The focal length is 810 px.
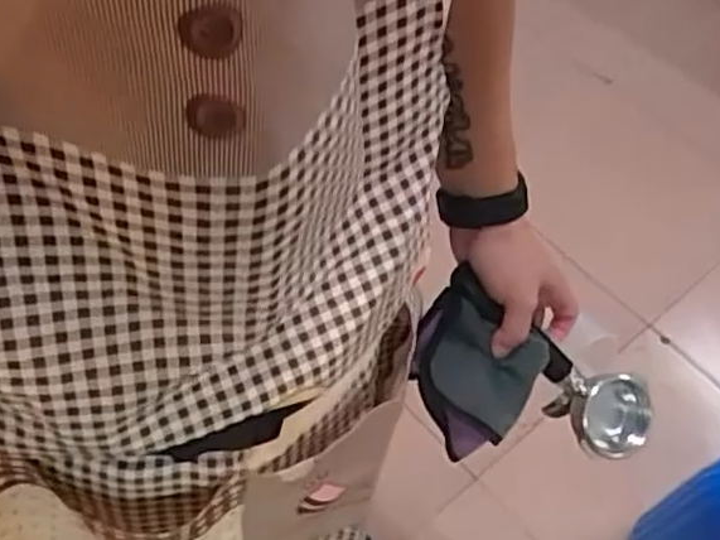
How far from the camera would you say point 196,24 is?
195mm

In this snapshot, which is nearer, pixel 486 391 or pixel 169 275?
pixel 169 275

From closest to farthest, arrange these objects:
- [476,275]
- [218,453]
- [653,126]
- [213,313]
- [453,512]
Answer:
[213,313] < [218,453] < [476,275] < [453,512] < [653,126]

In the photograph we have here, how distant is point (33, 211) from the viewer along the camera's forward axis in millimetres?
278

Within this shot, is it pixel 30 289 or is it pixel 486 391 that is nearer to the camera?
pixel 30 289

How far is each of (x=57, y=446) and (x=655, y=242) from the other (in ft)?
6.16

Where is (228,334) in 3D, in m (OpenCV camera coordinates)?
(-0.056, 0.027, 0.340)

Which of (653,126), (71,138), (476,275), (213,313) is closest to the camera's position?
(71,138)

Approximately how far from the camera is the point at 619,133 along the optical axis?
2109 millimetres

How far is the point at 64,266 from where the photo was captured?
0.976 feet

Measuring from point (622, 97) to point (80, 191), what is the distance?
6.769 feet

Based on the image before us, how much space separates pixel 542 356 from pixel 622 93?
166.5 cm

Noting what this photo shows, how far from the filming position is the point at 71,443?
34.7 cm

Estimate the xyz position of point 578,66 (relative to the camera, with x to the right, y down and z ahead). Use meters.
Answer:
(0.574, -0.537, 2.146)

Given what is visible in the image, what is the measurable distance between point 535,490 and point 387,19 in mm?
1223

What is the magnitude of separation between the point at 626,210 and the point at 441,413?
152.4cm

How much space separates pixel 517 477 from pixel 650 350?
0.43 metres

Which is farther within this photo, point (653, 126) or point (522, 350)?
point (653, 126)

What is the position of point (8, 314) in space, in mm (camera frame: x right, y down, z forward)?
(-133, 17, 302)

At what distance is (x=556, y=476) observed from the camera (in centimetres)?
141.7

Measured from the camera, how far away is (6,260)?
0.29 metres

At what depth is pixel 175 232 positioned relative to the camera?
10.84 inches

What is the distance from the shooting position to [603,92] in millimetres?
2104
